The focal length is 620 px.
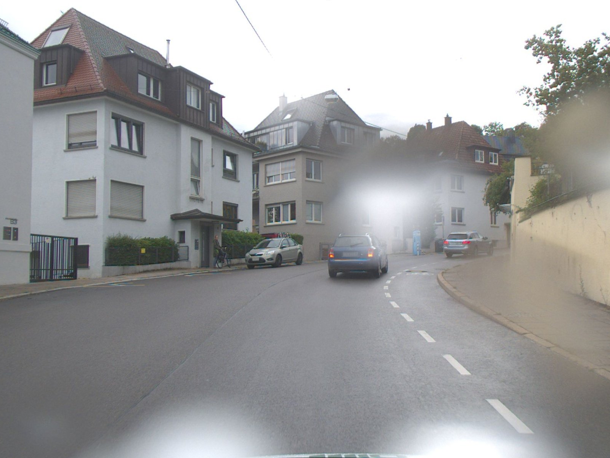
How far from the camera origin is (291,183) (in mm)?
46251

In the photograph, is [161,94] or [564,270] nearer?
[564,270]

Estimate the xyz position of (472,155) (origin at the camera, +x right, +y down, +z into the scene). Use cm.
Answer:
(1669, -695, 6080)

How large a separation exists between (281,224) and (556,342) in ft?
128

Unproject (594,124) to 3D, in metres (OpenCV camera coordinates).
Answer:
(6.15, -2.11, 12.88)

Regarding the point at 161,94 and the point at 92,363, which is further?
the point at 161,94

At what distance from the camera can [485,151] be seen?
202 ft

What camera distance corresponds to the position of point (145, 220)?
30.5 metres

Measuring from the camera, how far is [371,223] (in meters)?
50.7

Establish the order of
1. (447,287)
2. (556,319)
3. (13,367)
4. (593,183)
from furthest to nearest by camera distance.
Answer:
(447,287)
(593,183)
(556,319)
(13,367)

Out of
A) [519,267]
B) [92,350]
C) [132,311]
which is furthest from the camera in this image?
[519,267]

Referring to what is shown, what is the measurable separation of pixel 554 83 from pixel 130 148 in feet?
69.0

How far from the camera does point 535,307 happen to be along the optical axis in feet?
37.8

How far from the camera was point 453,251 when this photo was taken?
34973 mm

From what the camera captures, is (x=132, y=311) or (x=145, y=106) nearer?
(x=132, y=311)

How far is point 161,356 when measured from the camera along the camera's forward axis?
7587 millimetres

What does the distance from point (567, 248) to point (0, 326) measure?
11759 millimetres

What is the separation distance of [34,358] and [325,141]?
41.0 meters

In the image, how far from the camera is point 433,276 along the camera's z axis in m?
20.4

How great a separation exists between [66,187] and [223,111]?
12.5m

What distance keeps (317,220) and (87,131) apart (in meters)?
21.1

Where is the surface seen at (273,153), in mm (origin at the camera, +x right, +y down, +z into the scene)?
(-2375, -5552, 47439)

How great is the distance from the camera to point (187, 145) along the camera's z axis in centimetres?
3336
